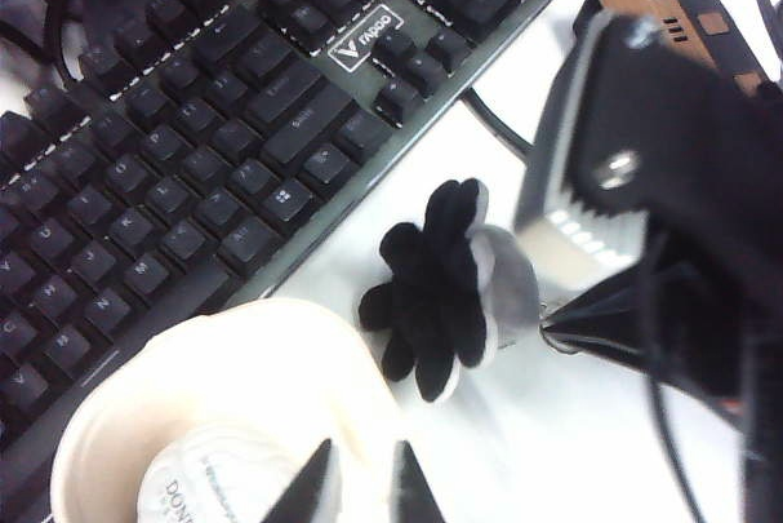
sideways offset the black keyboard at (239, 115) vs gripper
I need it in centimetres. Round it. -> It comes to 8 cm left.
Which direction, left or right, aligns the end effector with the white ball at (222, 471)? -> I'm going with left.
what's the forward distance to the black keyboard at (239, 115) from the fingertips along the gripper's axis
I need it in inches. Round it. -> 7 in along the approach axis.
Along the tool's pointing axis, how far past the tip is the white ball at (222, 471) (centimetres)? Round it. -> Something like 7 cm.
